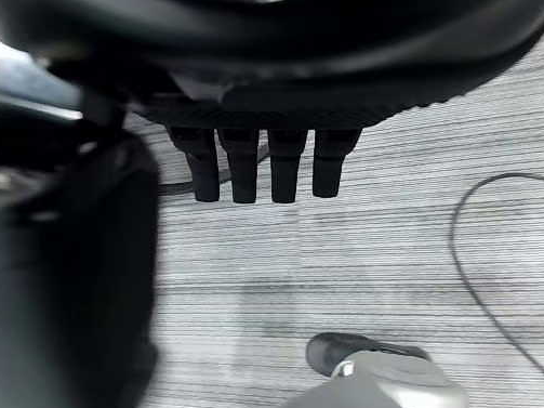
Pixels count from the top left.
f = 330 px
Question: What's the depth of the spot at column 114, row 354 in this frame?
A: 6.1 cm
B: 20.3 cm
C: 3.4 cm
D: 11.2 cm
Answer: D

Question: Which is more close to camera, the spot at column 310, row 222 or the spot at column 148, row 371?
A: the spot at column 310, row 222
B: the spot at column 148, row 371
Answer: B

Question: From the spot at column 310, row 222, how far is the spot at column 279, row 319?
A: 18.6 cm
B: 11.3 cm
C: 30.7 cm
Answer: A

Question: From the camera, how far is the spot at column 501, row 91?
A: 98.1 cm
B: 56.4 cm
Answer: B

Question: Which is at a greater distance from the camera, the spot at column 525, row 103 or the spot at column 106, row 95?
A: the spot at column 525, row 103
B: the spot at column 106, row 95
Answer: A

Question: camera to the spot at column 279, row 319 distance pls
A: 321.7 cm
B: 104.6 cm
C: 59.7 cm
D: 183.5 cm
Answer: C

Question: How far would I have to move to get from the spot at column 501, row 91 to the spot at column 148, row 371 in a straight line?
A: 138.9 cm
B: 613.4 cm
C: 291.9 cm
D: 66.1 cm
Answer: D

